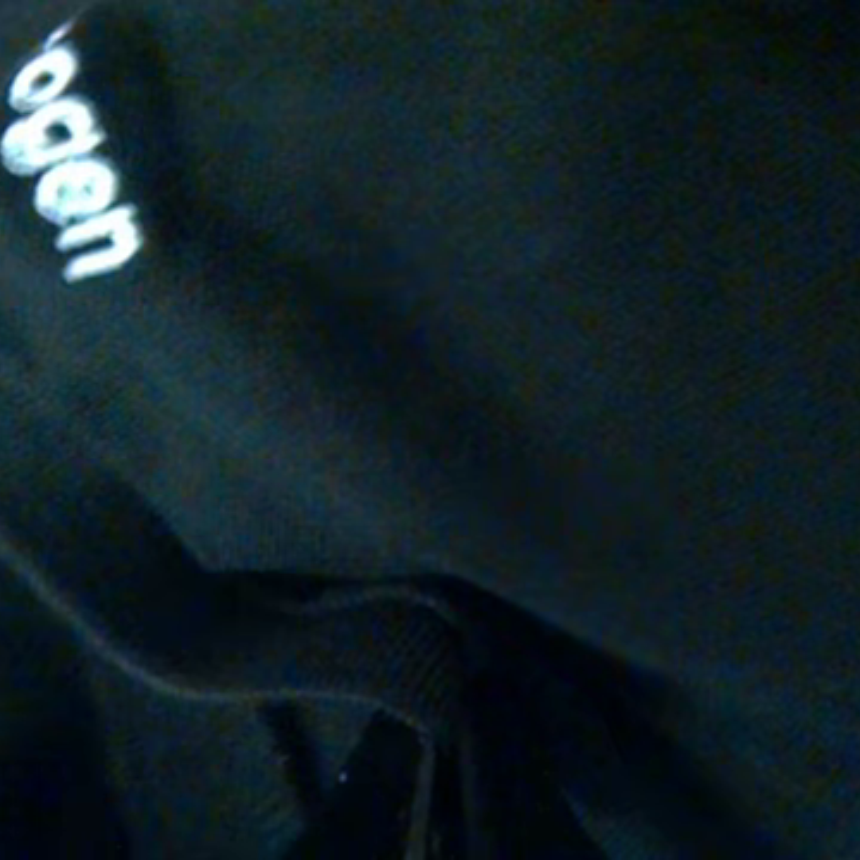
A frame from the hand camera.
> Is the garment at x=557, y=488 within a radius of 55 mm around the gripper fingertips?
Yes.
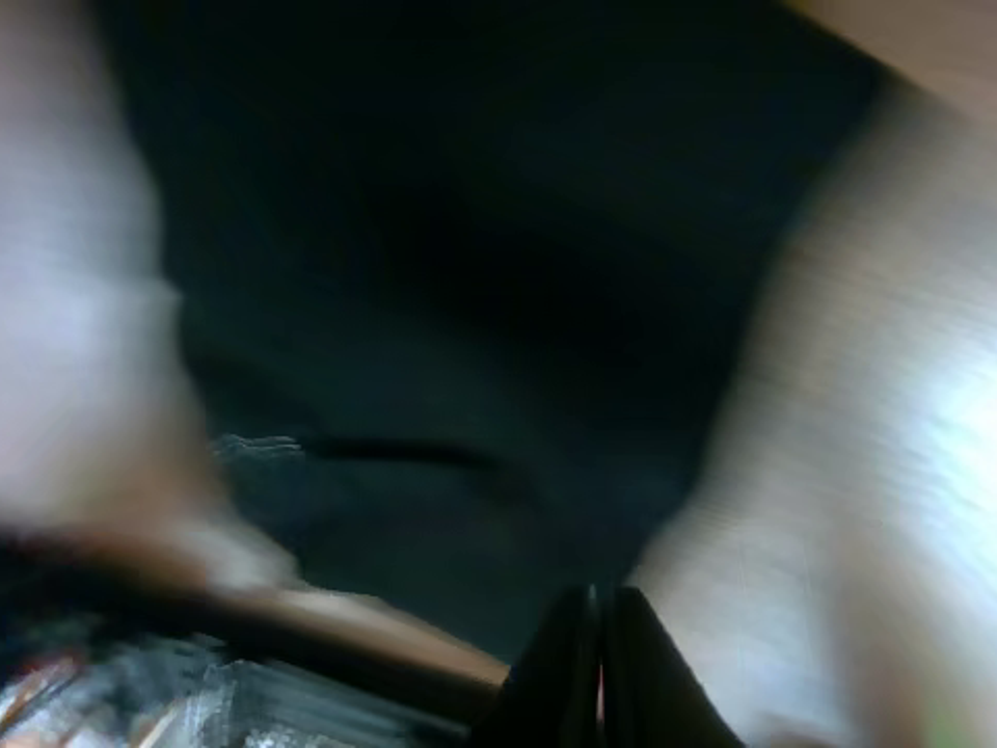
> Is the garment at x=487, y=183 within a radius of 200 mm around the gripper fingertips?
Yes.
